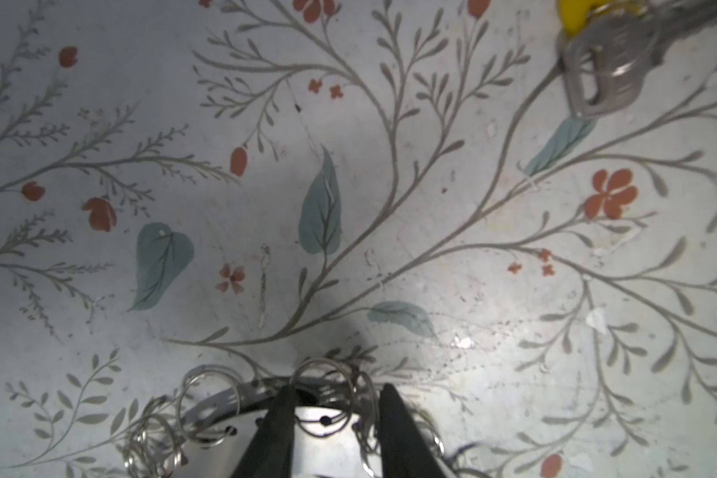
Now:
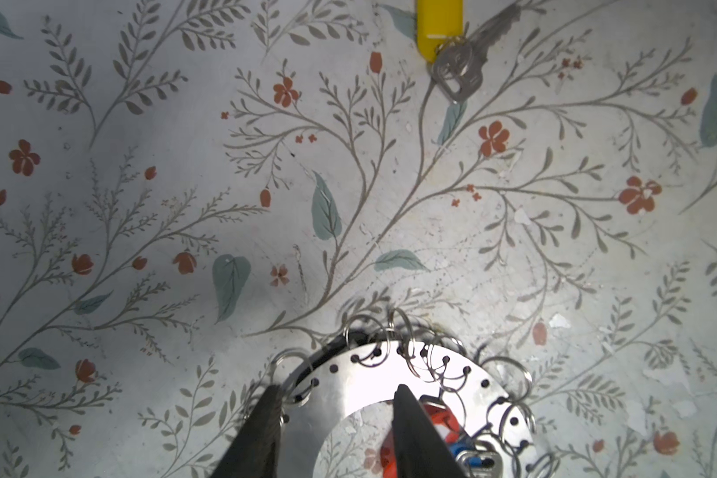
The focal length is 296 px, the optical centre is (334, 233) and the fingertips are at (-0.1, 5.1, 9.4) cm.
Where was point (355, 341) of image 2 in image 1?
[300, 397]
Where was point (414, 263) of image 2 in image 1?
[424, 328]
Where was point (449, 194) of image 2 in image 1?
[511, 252]
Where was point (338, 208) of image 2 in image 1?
[343, 215]
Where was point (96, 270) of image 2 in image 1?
out of view
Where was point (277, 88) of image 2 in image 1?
out of view
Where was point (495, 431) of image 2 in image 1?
out of view
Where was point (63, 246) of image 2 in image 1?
out of view
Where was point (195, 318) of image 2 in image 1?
[101, 293]
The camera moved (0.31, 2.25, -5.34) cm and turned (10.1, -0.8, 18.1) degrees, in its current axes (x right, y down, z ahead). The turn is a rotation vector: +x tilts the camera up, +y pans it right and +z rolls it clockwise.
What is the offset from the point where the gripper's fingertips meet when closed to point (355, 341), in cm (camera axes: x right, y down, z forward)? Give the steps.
Match in image 1: (300, 397)
Lens distortion: small
Without the rotation = (300, 397) rotated by (-10.1, 0.8, -18.1) degrees = (368, 475)
Disparity in y = 475 - 341 = 134 px
Pixels from centre = 475 - 233 = 242 px
Depth = (focal length · move down - pixels from centre · move ahead) / disparity = (296 · 2.25 - 242 · (-5.34)) / 134 = (666 - (-1292.28)) / 134 = 1958.28 / 134 = 14.6 cm
Right of the camera ≈ 1.0 cm
Down from the camera ≈ 5.0 cm
From the fingertips = (right, down, depth) - fingertips = (1.0, 5.0, 14.6) - (-0.1, 5.1, 9.4) = (1.1, -0.1, 5.2) cm
Would the fingertips close on that exact spot? no
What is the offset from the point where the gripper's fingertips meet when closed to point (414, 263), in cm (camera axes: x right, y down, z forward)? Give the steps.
Match in image 1: (424, 328)
Lens distortion: small
Without the rotation = (424, 328) rotated by (-10.1, 0.8, -18.1) degrees = (470, 352)
Disparity in y = 352 - 263 = 89 px
Pixels from centre = 352 - 233 = 119 px
Depth = (focal length · move down - pixels from centre · move ahead) / disparity = (296 · 2.25 - 119 · (-5.34)) / 89 = (666 - (-635.46)) / 89 = 1301.46 / 89 = 14.6 cm
Right of the camera = (x - centre x) · depth / focal length = (414 - 334) · 14.6 / 296 = 3.9 cm
Down from the camera = (y - centre y) · depth / focal length = (263 - 233) · 14.6 / 296 = 1.5 cm
From the fingertips = (right, down, depth) - fingertips = (3.9, 1.5, 14.6) - (-0.1, 5.1, 9.4) = (4.0, -3.6, 5.2) cm
Would the fingertips close on that exact spot? no
